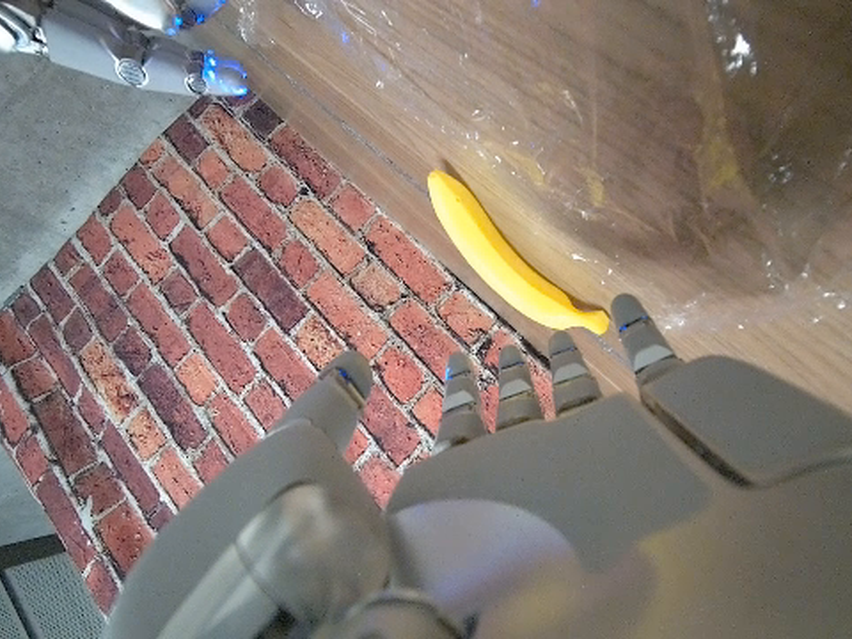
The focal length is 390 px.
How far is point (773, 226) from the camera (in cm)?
12.8
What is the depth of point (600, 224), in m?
0.206
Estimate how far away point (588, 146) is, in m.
0.165
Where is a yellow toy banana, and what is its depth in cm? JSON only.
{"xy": [510, 261], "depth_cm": 33.5}
